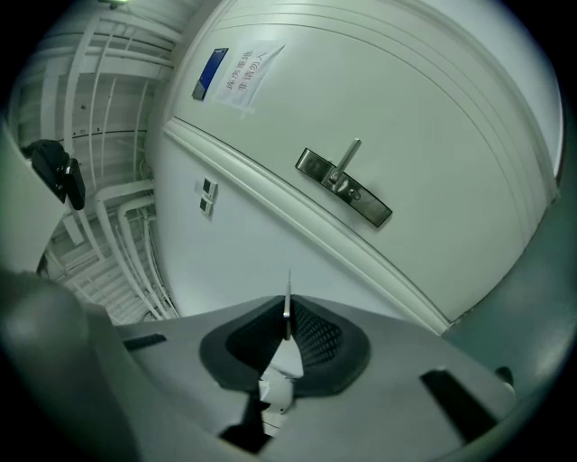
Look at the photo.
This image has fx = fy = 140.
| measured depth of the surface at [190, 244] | 86.9 cm. |
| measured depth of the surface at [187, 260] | 100.5 cm. |
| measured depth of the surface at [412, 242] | 35.0 cm. |
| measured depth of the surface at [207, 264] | 85.7 cm. |
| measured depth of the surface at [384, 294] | 42.5 cm. |
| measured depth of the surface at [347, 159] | 29.7 cm. |
